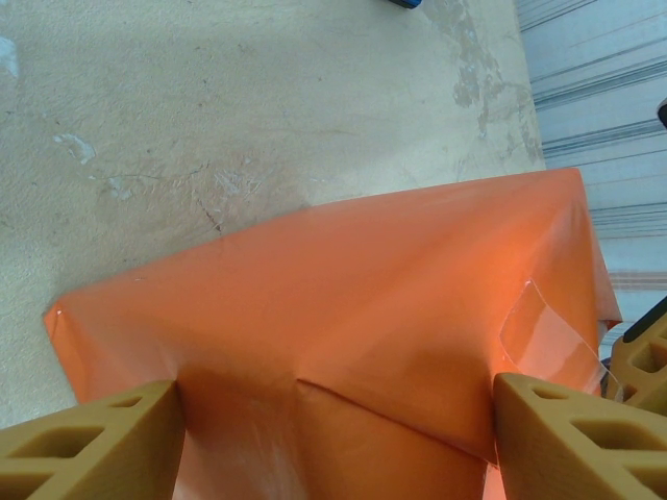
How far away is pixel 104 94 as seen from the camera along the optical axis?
0.176 meters

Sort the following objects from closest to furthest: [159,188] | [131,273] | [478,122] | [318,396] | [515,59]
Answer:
[318,396]
[131,273]
[159,188]
[478,122]
[515,59]

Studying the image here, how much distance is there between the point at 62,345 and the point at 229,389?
0.114 metres

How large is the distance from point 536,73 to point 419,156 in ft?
1.265

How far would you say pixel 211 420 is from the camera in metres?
0.083

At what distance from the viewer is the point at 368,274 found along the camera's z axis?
9.3 cm

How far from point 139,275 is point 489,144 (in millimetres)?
398

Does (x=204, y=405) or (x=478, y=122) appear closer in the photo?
(x=204, y=405)

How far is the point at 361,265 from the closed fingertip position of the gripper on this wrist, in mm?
31

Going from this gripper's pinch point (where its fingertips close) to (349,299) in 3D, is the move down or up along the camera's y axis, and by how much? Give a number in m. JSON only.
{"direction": "up", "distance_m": 0.024}

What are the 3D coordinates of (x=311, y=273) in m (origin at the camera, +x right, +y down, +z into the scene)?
(-0.005, 0.007, 0.103)

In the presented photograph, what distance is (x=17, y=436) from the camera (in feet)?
0.221

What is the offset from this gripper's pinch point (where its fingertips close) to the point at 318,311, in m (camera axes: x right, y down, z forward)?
(-0.003, -0.022, -0.015)

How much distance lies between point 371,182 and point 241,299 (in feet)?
0.712

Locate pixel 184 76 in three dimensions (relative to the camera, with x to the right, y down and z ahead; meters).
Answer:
(-0.072, -0.085, 0.202)

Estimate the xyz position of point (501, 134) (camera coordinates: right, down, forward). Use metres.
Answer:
(0.199, -0.130, 0.466)

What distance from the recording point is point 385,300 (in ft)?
0.260

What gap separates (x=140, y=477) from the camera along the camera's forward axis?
7.3 centimetres

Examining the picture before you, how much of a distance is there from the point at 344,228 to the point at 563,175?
3.23 inches

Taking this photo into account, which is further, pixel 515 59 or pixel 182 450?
pixel 515 59

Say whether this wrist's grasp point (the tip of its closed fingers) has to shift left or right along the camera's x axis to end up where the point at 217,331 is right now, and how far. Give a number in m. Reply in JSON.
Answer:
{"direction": "left", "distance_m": 0.023}

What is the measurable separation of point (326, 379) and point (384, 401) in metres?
0.012

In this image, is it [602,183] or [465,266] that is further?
[602,183]

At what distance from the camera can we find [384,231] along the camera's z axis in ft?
0.417

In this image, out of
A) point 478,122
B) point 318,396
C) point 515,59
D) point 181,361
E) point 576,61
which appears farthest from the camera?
point 576,61

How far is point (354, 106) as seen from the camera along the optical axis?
290mm

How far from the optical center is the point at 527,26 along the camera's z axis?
22.84 inches
